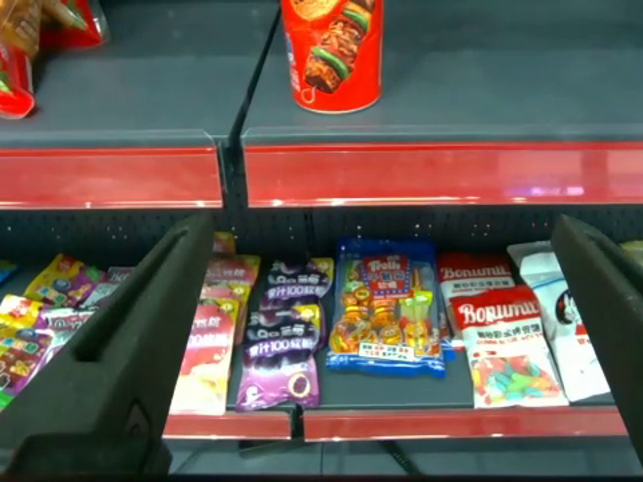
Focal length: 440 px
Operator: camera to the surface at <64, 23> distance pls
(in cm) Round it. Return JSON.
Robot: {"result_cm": 46}
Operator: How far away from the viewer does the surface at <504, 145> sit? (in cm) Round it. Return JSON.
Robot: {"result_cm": 31}
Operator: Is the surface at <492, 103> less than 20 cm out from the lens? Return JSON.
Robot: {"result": false}
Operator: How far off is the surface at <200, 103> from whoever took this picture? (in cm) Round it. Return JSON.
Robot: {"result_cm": 36}
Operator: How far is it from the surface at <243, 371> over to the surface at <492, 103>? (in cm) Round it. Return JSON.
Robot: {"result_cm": 45}
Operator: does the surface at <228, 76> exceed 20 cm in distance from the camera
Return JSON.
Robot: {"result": true}
